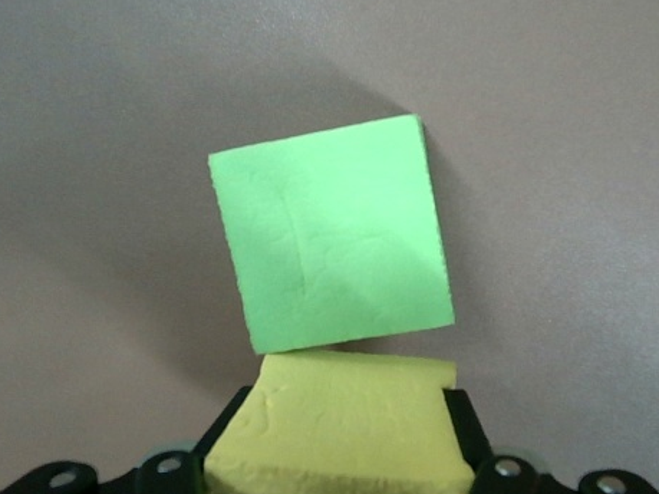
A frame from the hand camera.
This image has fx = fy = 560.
### is the yellow block at <340, 440> down or up from the green block at <330, 231> in the frame
a) up
b) down
b) down

### Is a finger opening of 2.7 centimeters wide enough for the green block at <330, 231>?
a) Yes
b) No
b) No

